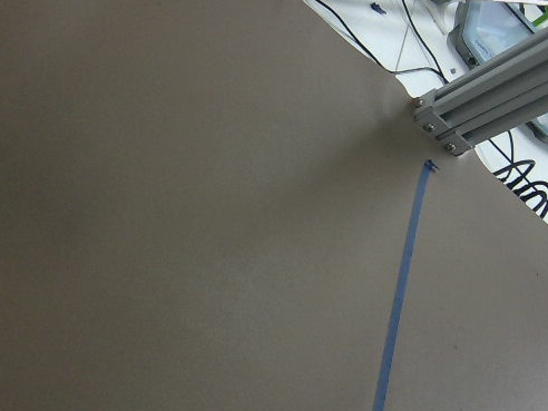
Q: Which one is closer to the lens, the point at (380, 205) or the point at (491, 262), in this image? Reply in plain English.
A: It's the point at (380, 205).
Q: The point at (437, 3) vs the point at (81, 126): how much deeper into the scene is the first (centimetres)? A rough figure will do. Reply in plain English.
A: 53 cm farther.
Q: How far away from the viewer does the point at (500, 157) sit (centimetres)? A rough figure will do. Reply in plain English.
A: That's 78 cm.
Q: Is the point at (262, 170) nearer than 20 cm to the camera or not?
A: No.
Q: distance from camera to the point at (451, 322) (centimetres)? A rough figure will do. Reply in plain English.
A: It's about 45 cm away.
Q: Judging from the image, how far is the point at (380, 205) from the point at (262, 170) (centimetres)? A rough figure will do. Reply in plain English.
A: About 12 cm.
Q: need distance the point at (437, 3) to the point at (451, 322)
(Unit: centimetres) A rough figure will do. Reply in plain English.
A: About 59 cm, straight-line.
